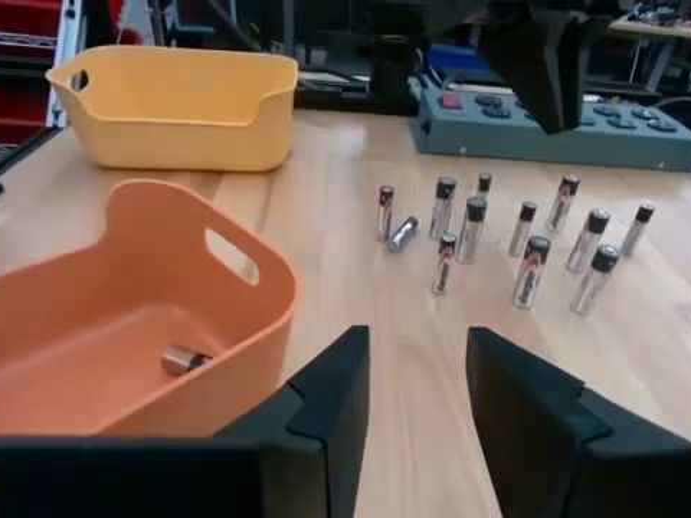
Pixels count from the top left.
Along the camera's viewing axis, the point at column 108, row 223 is 254 mm out.
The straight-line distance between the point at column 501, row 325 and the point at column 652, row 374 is 91 mm.
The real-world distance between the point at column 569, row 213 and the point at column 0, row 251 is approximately 451 mm.
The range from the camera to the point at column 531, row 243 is 286 mm.
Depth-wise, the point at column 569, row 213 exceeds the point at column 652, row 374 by 161 mm.
